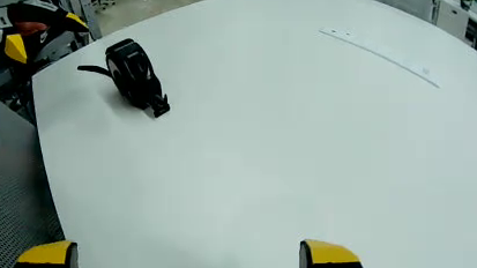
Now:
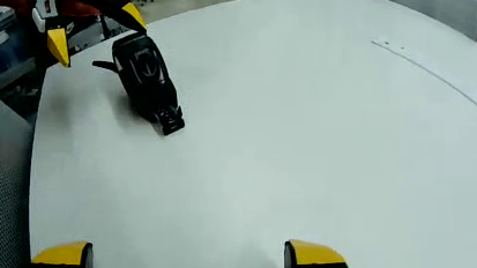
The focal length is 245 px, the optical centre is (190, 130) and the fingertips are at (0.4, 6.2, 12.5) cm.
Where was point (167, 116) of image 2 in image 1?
[156, 103]
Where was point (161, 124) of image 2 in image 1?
[151, 108]
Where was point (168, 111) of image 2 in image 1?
[155, 99]
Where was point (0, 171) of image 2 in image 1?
[16, 167]
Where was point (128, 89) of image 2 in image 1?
[121, 86]
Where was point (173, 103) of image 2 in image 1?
[159, 92]
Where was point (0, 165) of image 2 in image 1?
[15, 162]
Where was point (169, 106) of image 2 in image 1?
[155, 96]
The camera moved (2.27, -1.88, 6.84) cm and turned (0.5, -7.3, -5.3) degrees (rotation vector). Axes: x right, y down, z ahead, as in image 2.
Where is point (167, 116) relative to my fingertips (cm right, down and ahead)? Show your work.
Same point in image 1: (156, 103)
Lens distortion: small
Without the rotation = (156, 103) rotated by (-0.5, 7.3, 5.3) degrees = (190, 104)
Disparity in x = 190 - 167 = 23 px
Pixels from centre = 190 - 190 = 0 px
Depth = (focal length * move right - pixels from centre * move ahead) / disparity = (245 * 2.27 - 0 * 6.84) / 23 = (556.15 - 0) / 23 = 556.15 / 23 = 24.2 cm
Right of the camera = (x - centre x) * depth / focal length = (167 - 190) * 24.2 / 245 = -2.3 cm
Down from the camera = (y - centre y) * depth / focal length = (116 - 130) * 24.2 / 245 = -1.4 cm
Offset = (right, down, depth) - fingertips = (-2.3, -1.4, 24.2) - (0.4, 6.2, 12.5) = (-2.7, -7.6, 11.7) cm
Between the fingers? no
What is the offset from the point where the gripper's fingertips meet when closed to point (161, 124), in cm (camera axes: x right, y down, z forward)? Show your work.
Same point in image 1: (151, 108)
Lens distortion: small
Without the rotation = (151, 108) rotated by (-0.5, 7.3, 5.3) degrees = (185, 108)
Disparity in x = 185 - 161 = 24 px
Pixels from centre = 185 - 190 = -5 px
Depth = (focal length * move right - pixels from centre * move ahead) / disparity = (245 * 2.27 - (-5) * 6.84) / 24 = (556.15 - (-34.2)) / 24 = 590.35 / 24 = 24.6 cm
Right of the camera = (x - centre x) * depth / focal length = (161 - 190) * 24.6 / 245 = -2.9 cm
Down from the camera = (y - centre y) * depth / focal length = (124 - 130) * 24.6 / 245 = -0.6 cm
Offset = (right, down, depth) - fingertips = (-2.9, -0.6, 24.6) - (0.4, 6.2, 12.5) = (-3.3, -6.8, 12.1) cm
Between the fingers? no
